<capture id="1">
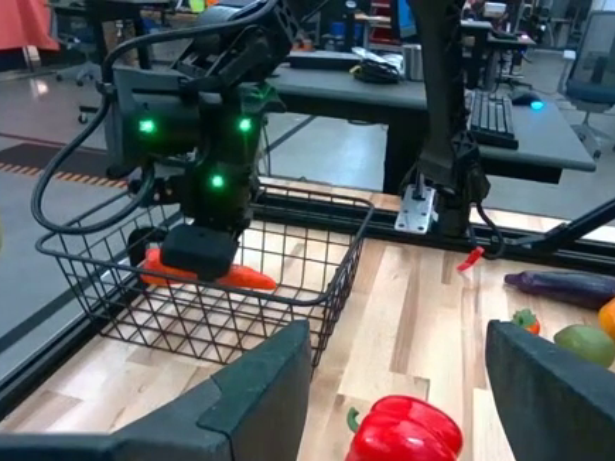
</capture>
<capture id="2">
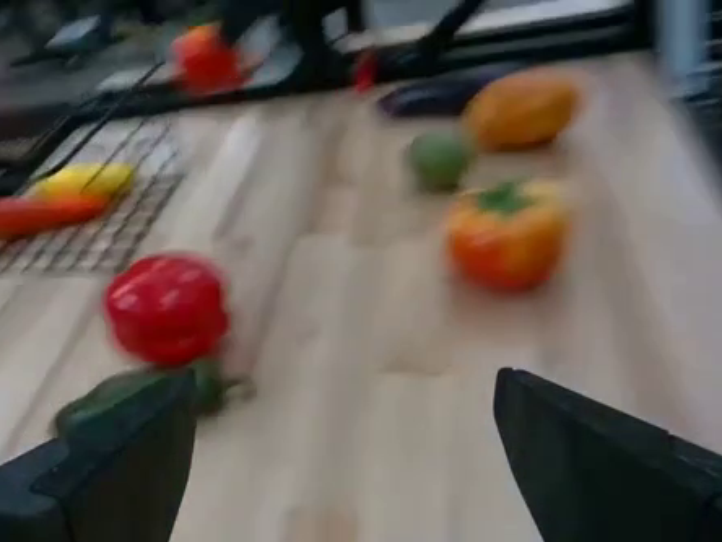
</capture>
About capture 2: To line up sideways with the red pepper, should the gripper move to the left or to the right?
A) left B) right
A
